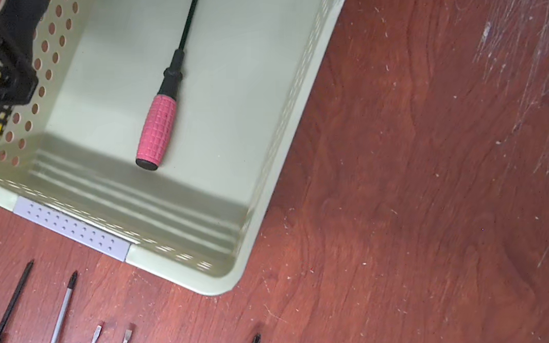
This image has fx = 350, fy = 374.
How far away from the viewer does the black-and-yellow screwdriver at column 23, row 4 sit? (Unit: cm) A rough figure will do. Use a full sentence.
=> The black-and-yellow screwdriver at column 23, row 4 appears at a camera distance of 15 cm.
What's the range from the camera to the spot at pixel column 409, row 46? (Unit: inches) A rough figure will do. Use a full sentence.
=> The spot at pixel column 409, row 46 sits 13 in from the camera.
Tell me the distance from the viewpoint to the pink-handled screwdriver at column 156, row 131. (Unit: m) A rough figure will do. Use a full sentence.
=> From the viewpoint of this photo, the pink-handled screwdriver at column 156, row 131 is 0.26 m away.
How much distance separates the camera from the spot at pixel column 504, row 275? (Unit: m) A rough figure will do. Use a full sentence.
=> The spot at pixel column 504, row 275 appears at a camera distance of 0.29 m.
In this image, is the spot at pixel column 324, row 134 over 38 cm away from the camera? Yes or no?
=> no
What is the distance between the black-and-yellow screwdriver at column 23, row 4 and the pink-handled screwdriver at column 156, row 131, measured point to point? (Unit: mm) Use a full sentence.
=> Going straight from the black-and-yellow screwdriver at column 23, row 4 to the pink-handled screwdriver at column 156, row 131 covers 122 mm.
